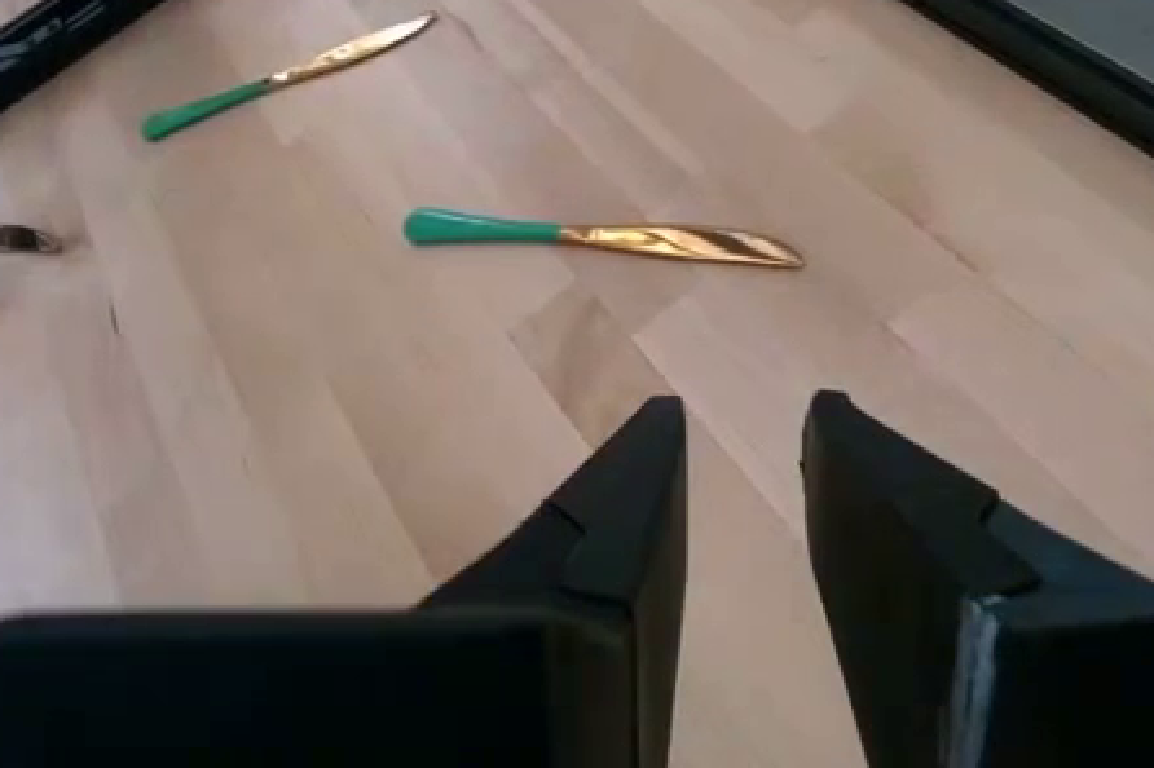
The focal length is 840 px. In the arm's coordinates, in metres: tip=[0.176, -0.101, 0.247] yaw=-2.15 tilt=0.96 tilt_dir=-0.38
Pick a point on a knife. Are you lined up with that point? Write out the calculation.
Knife: at (438, 226)
Where the gripper would land, going straight down: (871, 702)
Error right in the picture: about -0.209 m
Error up in the picture: about 0.250 m
Picture right, in the arm's axes = (cos(yaw), sin(yaw)) = (cos(-2.15), sin(-2.15)) = (-0.547, -0.837)
Picture up, in the arm's axes = (-sin(yaw), cos(yaw)) = (0.837, -0.547)
Move = error right * picture right + error up * picture up = -0.209 * (-0.547, -0.837) + 0.250 * (0.837, -0.547) = (0.324, 0.038) m
Goal = tip + move = (0.176, -0.101) + (0.324, 0.038) = (0.500, -0.063) m
Length of the move = sqrt(0.324^2 + 0.038^2) = 0.326 m
Lined up (within 0.02 m)? 0.326 >= 0.02, so no
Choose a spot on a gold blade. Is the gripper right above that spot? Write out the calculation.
Gold blade: at (720, 246)
Where the gripper would land, going straight down: (871, 702)
Error right in the picture: about -0.049 m
Error up in the picture: about 0.210 m
Picture right, in the arm's axes = (cos(yaw), sin(yaw)) = (cos(-2.15), sin(-2.15)) = (-0.547, -0.837)
Picture up, in the arm's axes = (-sin(yaw), cos(yaw)) = (0.837, -0.547)
Move = error right * picture right + error up * picture up = -0.049 * (-0.547, -0.837) + 0.210 * (0.837, -0.547) = (0.203, -0.074) m
Goal = tip + move = (0.176, -0.101) + (0.203, -0.074) = (0.379, -0.175) m
Length of the move = sqrt(0.203^2 + (-0.074)^2) = 0.216 m
Lined up (within 0.02 m)? 0.216 >= 0.02, so no
